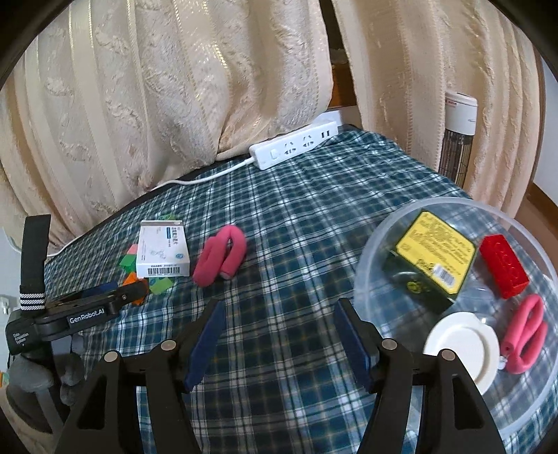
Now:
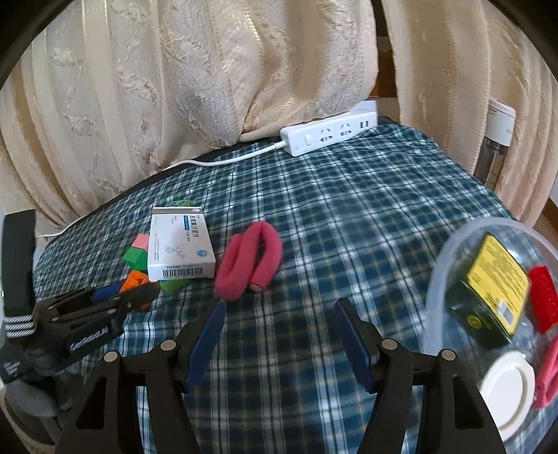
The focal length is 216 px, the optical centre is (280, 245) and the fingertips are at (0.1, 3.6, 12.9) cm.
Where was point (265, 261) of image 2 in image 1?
[232, 254]
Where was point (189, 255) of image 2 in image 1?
[169, 257]
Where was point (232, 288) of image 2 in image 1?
[206, 277]
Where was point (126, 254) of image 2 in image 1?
[122, 261]
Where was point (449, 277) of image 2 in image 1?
[381, 250]
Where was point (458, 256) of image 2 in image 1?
[391, 233]
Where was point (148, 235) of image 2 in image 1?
[138, 243]
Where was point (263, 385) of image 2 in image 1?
[231, 352]
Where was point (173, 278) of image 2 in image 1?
[157, 276]
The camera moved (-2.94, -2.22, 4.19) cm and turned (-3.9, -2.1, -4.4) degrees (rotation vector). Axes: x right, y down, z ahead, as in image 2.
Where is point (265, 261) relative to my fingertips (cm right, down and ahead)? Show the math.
In image 1: (232, 254)
Lens distortion: small
Corrected for the turn = (232, 254) rotated by (3.9, 2.1, 4.4) degrees = (240, 236)
Shift in x = 240 − 265 = -25 px
Pixels from centre = 240 − 280 = -40 px
Depth = (focal length × move right − pixels from centre × move ahead) ÷ shift = (216 × (-2.94) − (-40) × 4.19) ÷ (-25) = (-635.04 − (-167.6)) ÷ (-25) = -467.44 ÷ (-25) = 18.7 cm
Right of the camera = (x − centre x) × depth ÷ focal length = (265 − 280) × 18.7 ÷ 216 = -1.3 cm
Down from the camera = (y − centre y) × depth ÷ focal length = (261 − 245) × 18.7 ÷ 216 = 1.4 cm
From the fingertips = (right, down, depth) − fingertips = (-1.3, 1.4, 18.7) − (0.1, 3.6, 12.9) = (-1.4, -2.2, 5.8) cm
Between the fingers? no
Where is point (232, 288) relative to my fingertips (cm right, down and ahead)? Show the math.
In image 1: (206, 277)
Lens distortion: small
Corrected for the turn = (206, 277) rotated by (3.9, 2.1, 4.4) degrees = (214, 256)
Shift in y = 256 − 288 = -32 px
Pixels from centre = 256 − 245 = 11 px
Depth = (focal length × move down − pixels from centre × move ahead) ÷ shift = (216 × (-2.22) − 11 × 4.19) ÷ (-32) = (-479.52 − 46.09) ÷ (-32) = -525.61 ÷ (-32) = 16.4 cm
Right of the camera = (x − centre x) × depth ÷ focal length = (232 − 280) × 16.4 ÷ 216 = -3.6 cm
Down from the camera = (y − centre y) × depth ÷ focal length = (288 − 245) × 16.4 ÷ 216 = 3.3 cm
From the fingertips = (right, down, depth) − fingertips = (-3.6, 3.3, 16.4) − (0.1, 3.6, 12.9) = (-3.7, -0.3, 3.5) cm
Between the fingers? no
